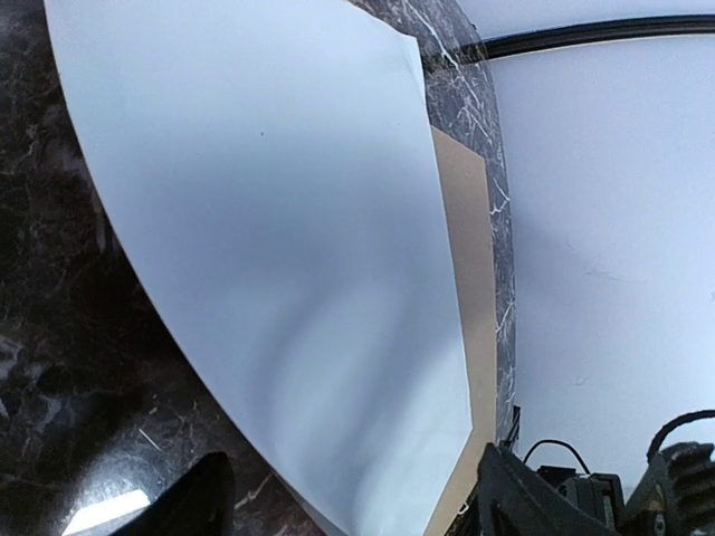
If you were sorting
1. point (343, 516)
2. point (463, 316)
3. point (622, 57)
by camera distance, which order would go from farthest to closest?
point (622, 57) > point (463, 316) > point (343, 516)

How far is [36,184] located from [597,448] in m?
0.861

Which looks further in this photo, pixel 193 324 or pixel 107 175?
pixel 193 324

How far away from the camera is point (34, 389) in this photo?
0.078m

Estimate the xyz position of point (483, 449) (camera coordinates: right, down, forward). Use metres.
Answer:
(0.177, 0.235, 0.442)

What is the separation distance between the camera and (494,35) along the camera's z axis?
1.984 feet

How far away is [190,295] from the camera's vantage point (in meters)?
0.125

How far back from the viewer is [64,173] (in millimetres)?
88

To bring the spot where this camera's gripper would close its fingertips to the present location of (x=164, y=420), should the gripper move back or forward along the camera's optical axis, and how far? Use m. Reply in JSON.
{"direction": "forward", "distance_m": 0.021}

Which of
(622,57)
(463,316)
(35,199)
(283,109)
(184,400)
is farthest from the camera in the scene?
(622,57)

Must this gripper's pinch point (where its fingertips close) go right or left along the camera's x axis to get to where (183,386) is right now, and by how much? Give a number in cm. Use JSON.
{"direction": "left", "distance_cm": 6.0}

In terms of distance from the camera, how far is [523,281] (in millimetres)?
665

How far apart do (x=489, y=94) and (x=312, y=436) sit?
58.6cm

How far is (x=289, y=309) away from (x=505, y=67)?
0.727 metres

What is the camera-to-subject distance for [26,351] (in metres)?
0.078

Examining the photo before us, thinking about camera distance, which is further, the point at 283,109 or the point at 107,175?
the point at 283,109

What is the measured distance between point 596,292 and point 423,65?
521 mm

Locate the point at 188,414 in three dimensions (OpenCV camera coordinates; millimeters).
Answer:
(-57, 52, 121)

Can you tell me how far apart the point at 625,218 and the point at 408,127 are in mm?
527

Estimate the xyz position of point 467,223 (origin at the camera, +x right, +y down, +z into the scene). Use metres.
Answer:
(0.124, -0.047, 0.385)

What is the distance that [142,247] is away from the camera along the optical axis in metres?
0.111

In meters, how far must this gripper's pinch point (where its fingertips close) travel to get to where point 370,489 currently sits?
0.150

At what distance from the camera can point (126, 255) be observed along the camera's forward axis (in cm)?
10.6

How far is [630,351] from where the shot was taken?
558 millimetres

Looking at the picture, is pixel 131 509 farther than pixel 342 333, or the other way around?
pixel 342 333

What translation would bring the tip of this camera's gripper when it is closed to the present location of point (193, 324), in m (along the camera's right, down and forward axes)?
(-0.056, -0.035, 0.034)
